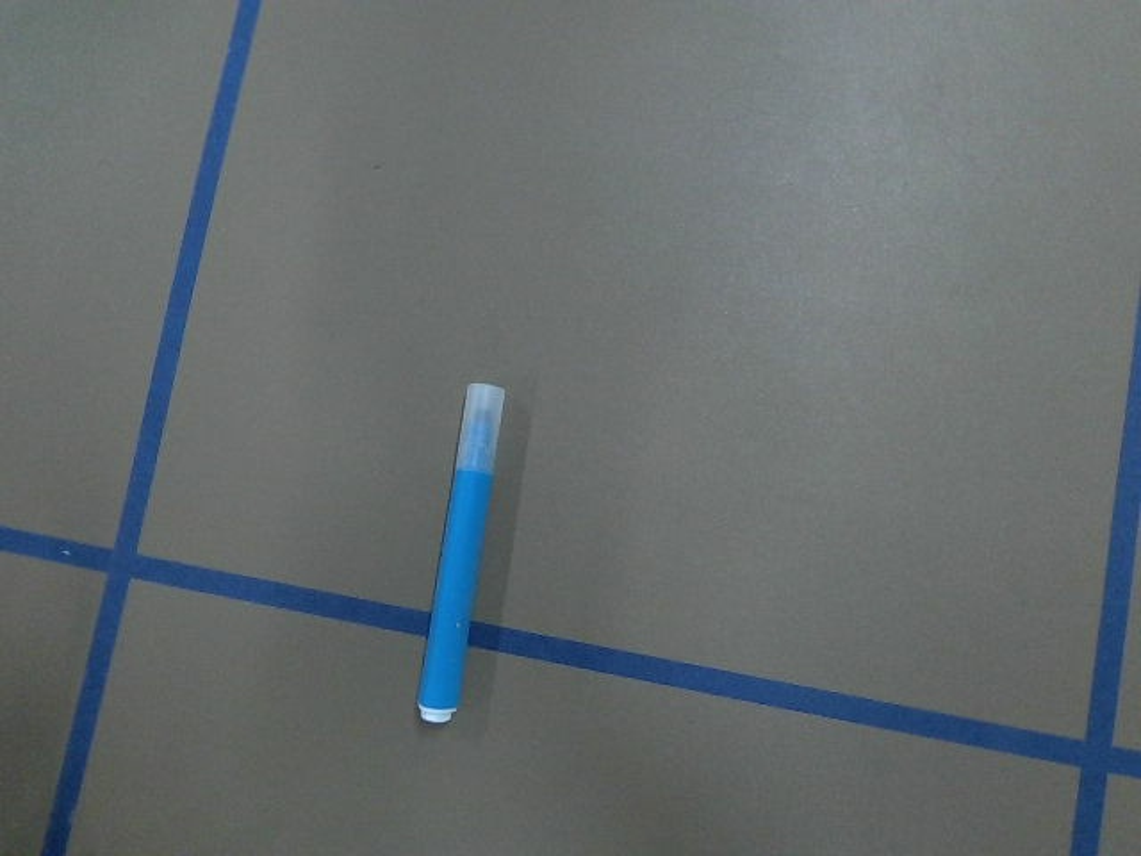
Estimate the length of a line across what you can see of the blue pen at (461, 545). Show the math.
True span ≈ 13.3 cm
Opposite edges: (435, 721), (486, 384)
Span in the image = √((486 - 435)² + (721 - 384)²) = 341 px
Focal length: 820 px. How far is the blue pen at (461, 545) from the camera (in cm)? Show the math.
Distance = focal length · true span / span in the image = 820 · 13.3 / 341 = 32.0 cm
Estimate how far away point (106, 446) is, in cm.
35.2
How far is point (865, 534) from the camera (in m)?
0.327
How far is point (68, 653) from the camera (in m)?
0.342
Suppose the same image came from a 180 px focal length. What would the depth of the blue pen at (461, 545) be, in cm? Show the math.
Distance = focal length · true span / span in the image = 180 · 13.3 / 341 = 7.0 cm
